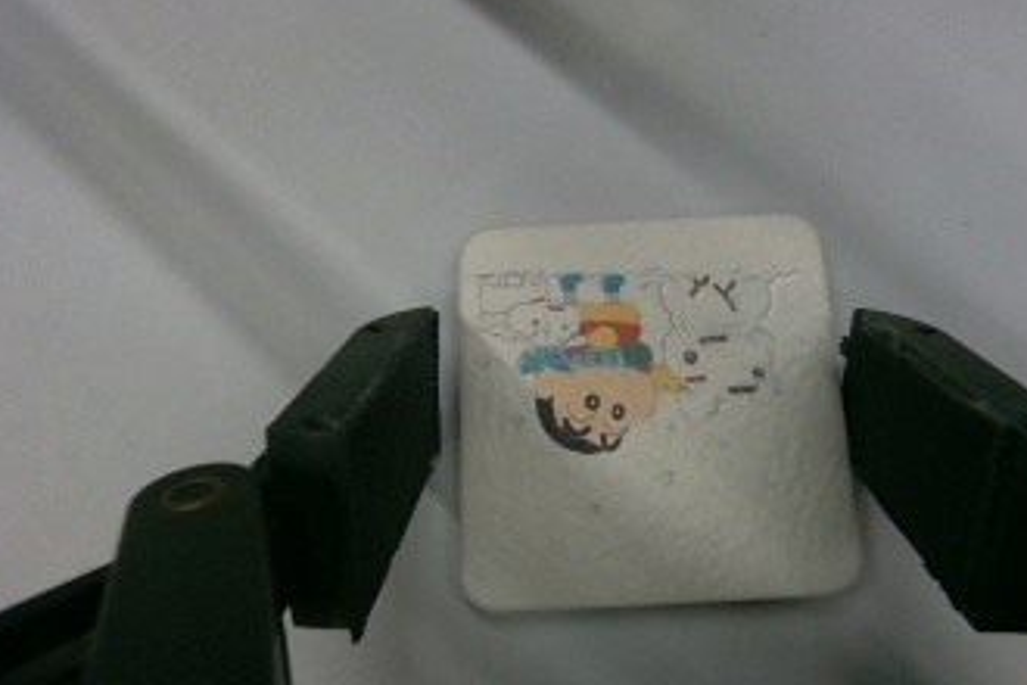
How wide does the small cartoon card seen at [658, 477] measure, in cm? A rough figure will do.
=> roughly 5 centimetres
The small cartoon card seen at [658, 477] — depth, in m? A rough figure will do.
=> roughly 0.10 metres
